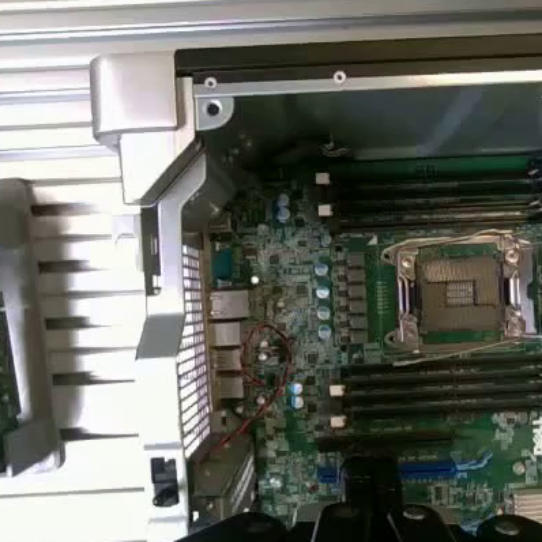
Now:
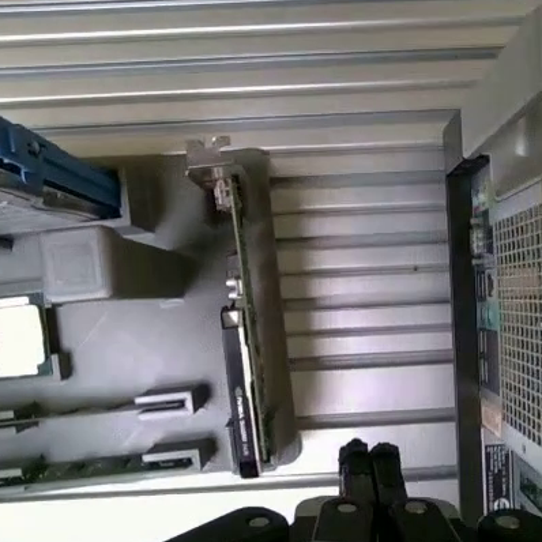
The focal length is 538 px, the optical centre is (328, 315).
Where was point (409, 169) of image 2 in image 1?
hidden
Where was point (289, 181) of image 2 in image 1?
[53, 208]
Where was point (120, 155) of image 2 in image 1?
out of view
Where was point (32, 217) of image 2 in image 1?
out of view
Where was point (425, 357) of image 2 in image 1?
hidden
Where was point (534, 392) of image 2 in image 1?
hidden
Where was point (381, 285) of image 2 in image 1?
[136, 305]
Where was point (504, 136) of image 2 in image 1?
hidden
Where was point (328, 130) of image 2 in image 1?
[85, 160]
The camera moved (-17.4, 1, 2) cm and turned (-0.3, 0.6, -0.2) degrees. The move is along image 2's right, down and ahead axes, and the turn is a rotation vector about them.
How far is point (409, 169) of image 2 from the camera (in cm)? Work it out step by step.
In image 1: hidden, so can't triangulate
Depth by eye ≈ 35.1 cm
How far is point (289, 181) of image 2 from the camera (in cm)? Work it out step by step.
In image 1: (53, 208)
Lens distortion: small
With the camera's turn undone = (53, 208) rotated by (0.3, -0.6, 0.2) degrees = (46, 204)
Parallax in x = 46 - 289 = -243 px
Pixels from centre = 46 - 328 = -282 px
Depth = (focal length * move right - pixels from centre * move ahead) / parallax = (538 * (-17.4) - (-282) * 2) / (-243) = (-9361.2 - (-564)) / (-243) = -8797.2 / (-243) = 36.2 cm
